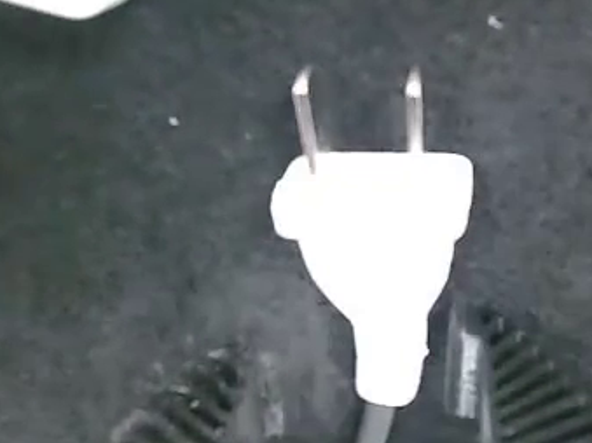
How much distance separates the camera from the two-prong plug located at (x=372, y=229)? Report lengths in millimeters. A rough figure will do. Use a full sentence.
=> From where the picture was taken, the two-prong plug located at (x=372, y=229) is about 96 millimeters away.
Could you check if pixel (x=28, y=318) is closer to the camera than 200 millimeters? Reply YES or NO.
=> YES
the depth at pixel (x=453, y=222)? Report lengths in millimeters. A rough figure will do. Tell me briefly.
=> Pixel (x=453, y=222) sits 98 millimeters from the camera.
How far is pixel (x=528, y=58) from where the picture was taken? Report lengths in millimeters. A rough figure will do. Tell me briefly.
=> Pixel (x=528, y=58) lies at roughly 93 millimeters from the camera.
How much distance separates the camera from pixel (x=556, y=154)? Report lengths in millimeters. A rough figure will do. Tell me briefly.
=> Along the camera's viewing axis, pixel (x=556, y=154) is 98 millimeters out.
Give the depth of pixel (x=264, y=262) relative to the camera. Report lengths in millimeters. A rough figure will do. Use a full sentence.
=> In this image, the depth of pixel (x=264, y=262) is roughly 108 millimeters.
